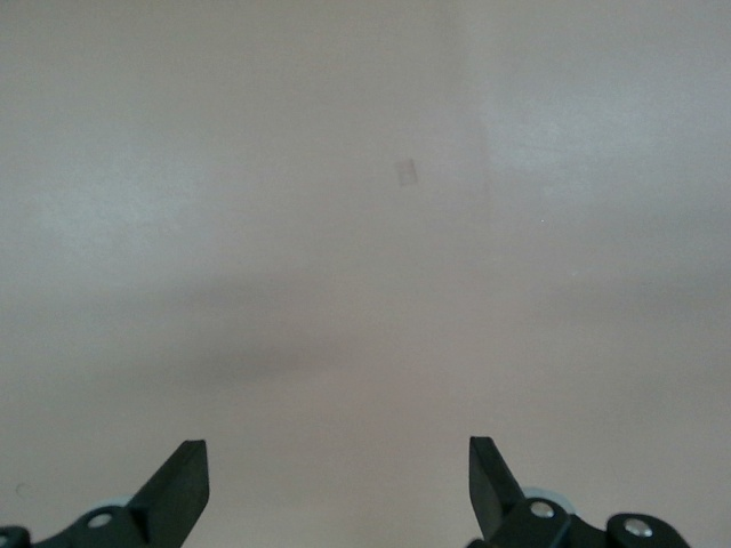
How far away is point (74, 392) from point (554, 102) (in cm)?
72.0

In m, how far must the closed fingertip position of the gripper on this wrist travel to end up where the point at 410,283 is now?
0.406

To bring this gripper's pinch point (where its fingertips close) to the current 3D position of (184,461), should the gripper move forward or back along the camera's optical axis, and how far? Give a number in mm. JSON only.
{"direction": "back", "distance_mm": 30}

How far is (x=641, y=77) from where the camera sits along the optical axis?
0.518 metres

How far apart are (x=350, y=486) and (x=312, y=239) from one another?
0.344 meters

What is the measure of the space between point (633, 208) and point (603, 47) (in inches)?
7.61

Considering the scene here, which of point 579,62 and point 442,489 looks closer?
point 579,62

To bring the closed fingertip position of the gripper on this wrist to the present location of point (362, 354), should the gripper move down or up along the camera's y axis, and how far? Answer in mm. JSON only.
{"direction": "down", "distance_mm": 36}

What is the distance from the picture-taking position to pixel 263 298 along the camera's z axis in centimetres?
56.8

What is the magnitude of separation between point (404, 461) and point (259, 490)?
20.6cm

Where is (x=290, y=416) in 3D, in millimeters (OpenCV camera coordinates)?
(-105, 184, 593)

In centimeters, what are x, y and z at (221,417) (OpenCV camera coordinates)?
(-20.0, 18.7, 59.4)

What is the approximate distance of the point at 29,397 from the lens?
59.3 centimetres

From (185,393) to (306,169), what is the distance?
0.337m

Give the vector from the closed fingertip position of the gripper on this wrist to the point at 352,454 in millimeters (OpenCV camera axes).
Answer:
(-12, 177, 437)

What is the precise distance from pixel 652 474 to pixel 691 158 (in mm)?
419

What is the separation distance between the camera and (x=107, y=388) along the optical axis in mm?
590

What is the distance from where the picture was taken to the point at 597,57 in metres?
0.515

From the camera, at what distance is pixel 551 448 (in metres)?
0.595

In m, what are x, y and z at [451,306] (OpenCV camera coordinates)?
(0.105, 0.035, 0.566)

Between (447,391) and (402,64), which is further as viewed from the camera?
(447,391)

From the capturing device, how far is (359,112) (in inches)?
20.85

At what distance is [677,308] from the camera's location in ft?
1.841

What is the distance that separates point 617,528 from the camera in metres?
0.096

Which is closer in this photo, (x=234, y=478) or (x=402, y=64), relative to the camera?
(x=402, y=64)
